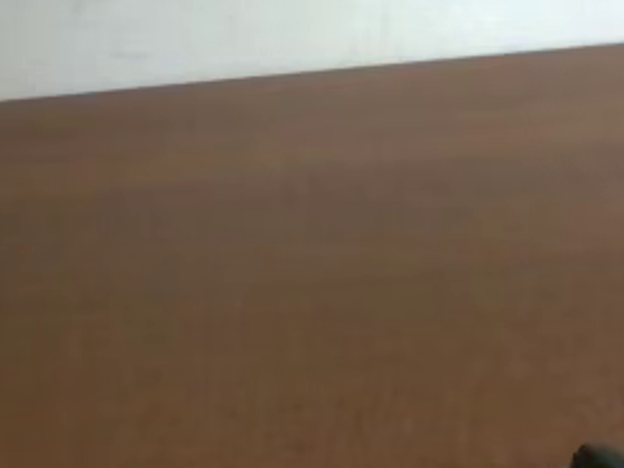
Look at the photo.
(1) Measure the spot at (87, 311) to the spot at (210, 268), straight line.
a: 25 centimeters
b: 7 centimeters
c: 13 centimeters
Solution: b: 7 centimeters
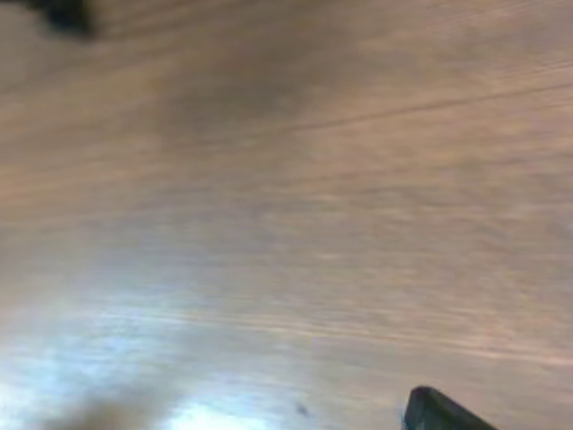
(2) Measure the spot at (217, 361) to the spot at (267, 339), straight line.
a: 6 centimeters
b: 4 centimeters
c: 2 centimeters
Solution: b: 4 centimeters
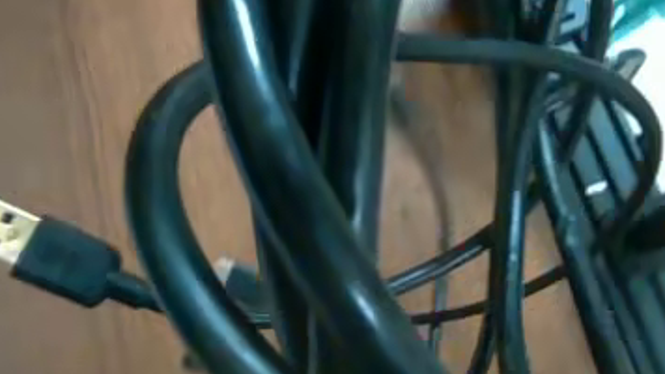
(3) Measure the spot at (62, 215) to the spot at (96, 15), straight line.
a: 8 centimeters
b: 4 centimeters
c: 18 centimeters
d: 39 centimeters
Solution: c: 18 centimeters
